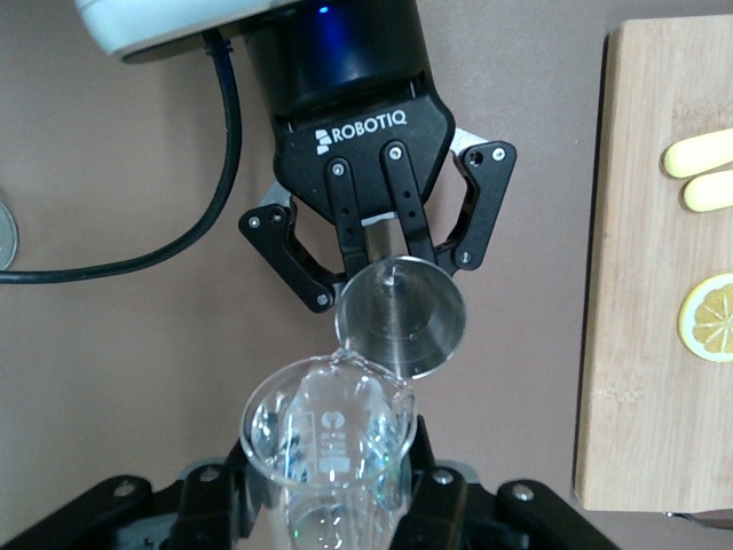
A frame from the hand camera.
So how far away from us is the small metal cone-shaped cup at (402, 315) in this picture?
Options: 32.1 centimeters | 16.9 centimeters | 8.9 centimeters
16.9 centimeters

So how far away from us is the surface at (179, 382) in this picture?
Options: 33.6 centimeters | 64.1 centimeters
33.6 centimeters

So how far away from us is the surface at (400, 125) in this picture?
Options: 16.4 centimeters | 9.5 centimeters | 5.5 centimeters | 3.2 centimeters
16.4 centimeters

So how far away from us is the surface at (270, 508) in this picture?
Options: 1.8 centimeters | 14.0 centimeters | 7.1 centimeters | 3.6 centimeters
14.0 centimeters

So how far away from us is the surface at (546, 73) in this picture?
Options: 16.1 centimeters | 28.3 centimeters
28.3 centimeters

